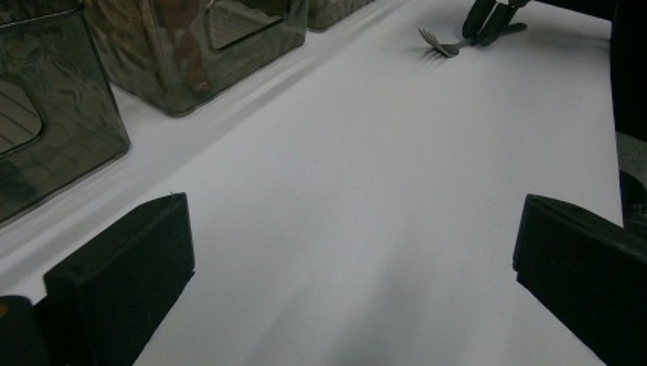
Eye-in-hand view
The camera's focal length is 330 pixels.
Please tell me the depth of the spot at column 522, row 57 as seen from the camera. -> 13.3 inches
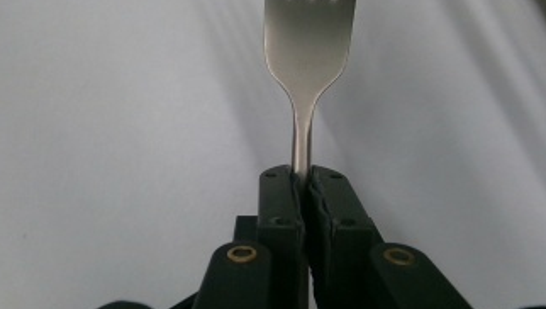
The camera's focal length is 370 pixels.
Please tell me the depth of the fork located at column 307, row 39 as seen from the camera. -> 3.2 inches
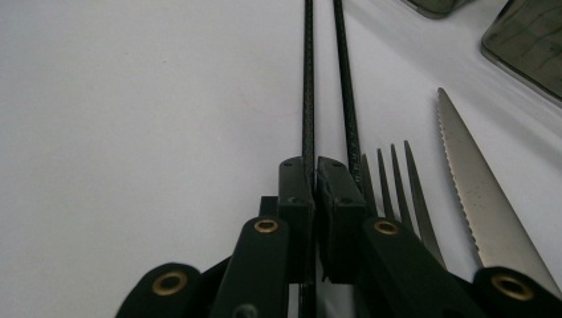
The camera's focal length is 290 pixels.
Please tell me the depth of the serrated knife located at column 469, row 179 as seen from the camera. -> 4.3 inches
